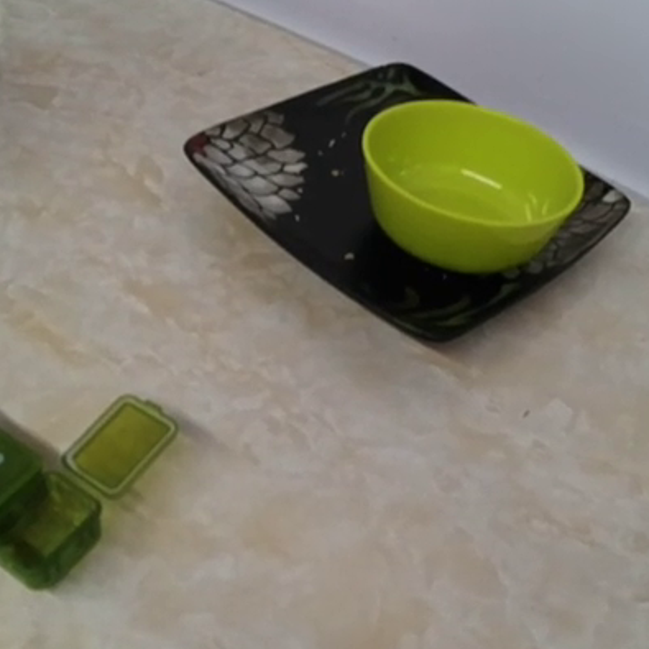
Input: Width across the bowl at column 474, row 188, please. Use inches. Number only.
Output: 4.1
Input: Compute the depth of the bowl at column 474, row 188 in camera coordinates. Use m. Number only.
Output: 0.458
